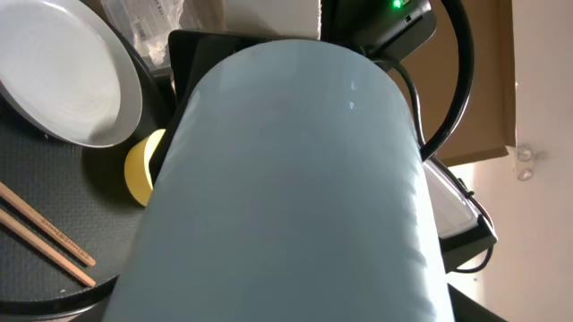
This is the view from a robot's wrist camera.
Give me the side offset to the wooden chopstick at (24, 208), measured from the fingertips. Answer in centimeters.
Left 23.8 centimeters

What distance along the pointing axis separates the jaws from the wooden chopstick at (24, 208), in centimeters?
14.5 centimeters

